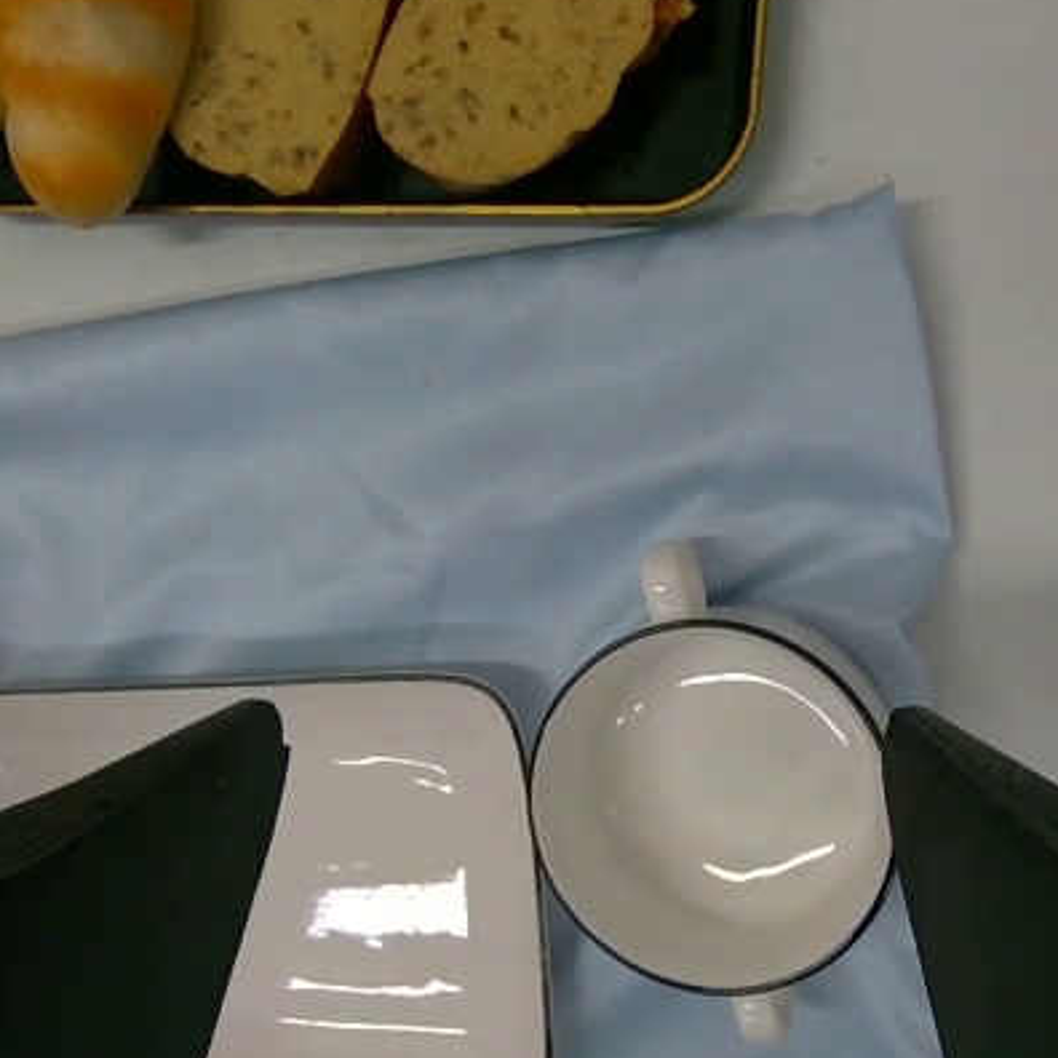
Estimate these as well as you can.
1. Centring the bread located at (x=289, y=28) horizontally in the frame: does it need to travel right or left?
right
2. From the camera's view, to reach the light blue cloth located at (x=410, y=468), which way must the dark green tray located at (x=677, y=134) travel horizontally?
left
3. Left or right: in which direction does the white two-handled cup need to move to be horizontally centred, with the camera kept still?
left
